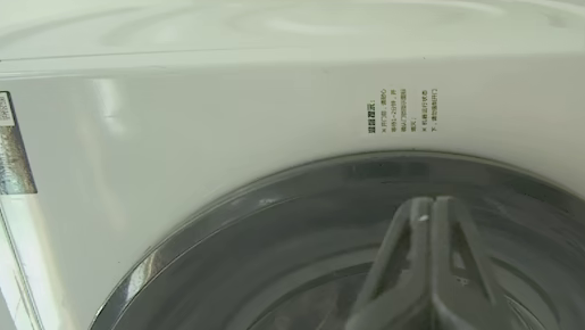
Operator: I'm wondering how far the point at (x=440, y=162) is from the point at (x=537, y=236). I need it in cm. Roughly is fine. Tell me briefly.
Robot: About 9 cm apart.
Operator: How far into the scene is the point at (x=440, y=162), counting from the camera in cm? Roughly is fine. Tell me briefly.
Robot: 36 cm from the camera.
Operator: The point at (x=537, y=236) further away than the point at (x=294, y=274)?
Robot: no
Operator: For this image, determine the depth of the point at (x=514, y=153). I need it in cm. Roughly is fine. Tell me briefly.
Robot: I'd estimate 36 cm.
Operator: How much distance separates the camera from the point at (x=116, y=57) in cm? Roughly is fine. Tell me briefly.
Robot: 42 cm, roughly.
Operator: Please report the distance between the lens and the point at (x=317, y=153). I need it in cm. Roughly is fine. Tell me briefly.
Robot: 38 cm.
Operator: The point at (x=183, y=190): less than 20 cm from camera?
Robot: no
